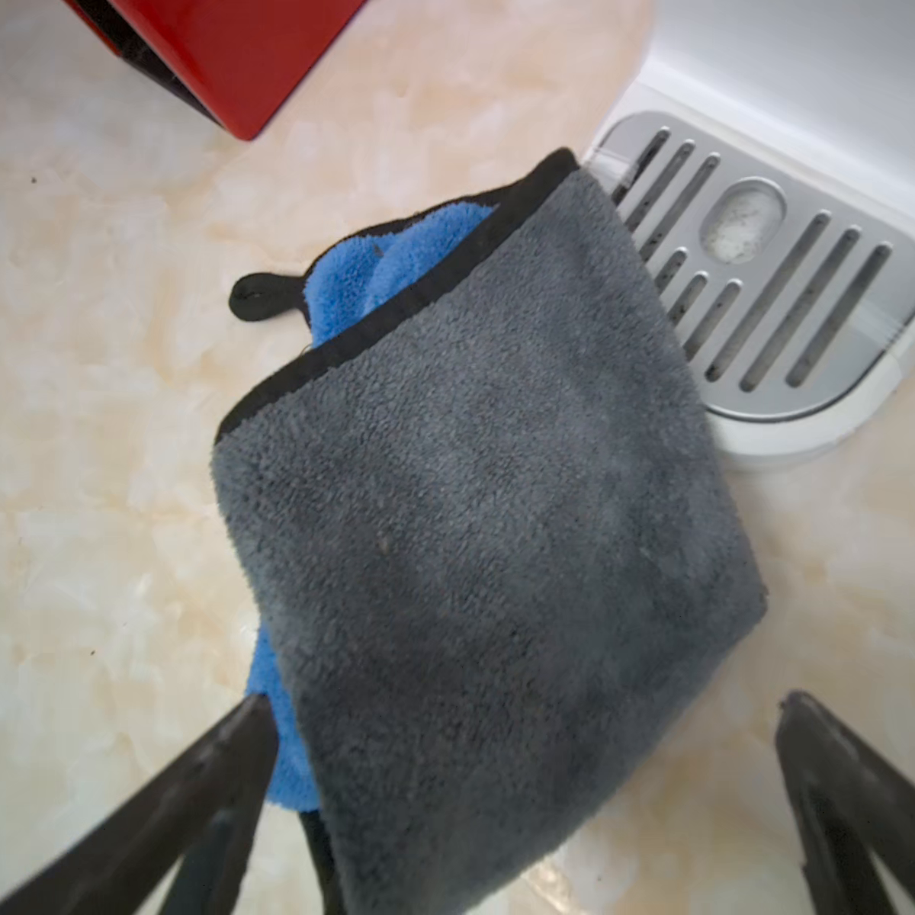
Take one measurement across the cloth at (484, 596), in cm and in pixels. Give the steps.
Actual span ≈ 17.4 cm
Edge pixels: (341, 240), (578, 827)
Apparent span = √((578 − 341)² + (827 − 240)²) = 633 px
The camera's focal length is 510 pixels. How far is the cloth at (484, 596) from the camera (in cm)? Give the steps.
Distance from the camera = focal length × actual span / apparent span = 510 × 17.4 / 633 = 14.0 cm
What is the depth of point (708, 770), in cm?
14.4
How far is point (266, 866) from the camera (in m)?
0.16
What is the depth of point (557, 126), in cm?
20.1
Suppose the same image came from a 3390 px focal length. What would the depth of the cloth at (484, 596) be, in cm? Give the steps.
Distance from the camera = focal length × actual span / apparent span = 3390 × 17.4 / 633 = 93.2 cm
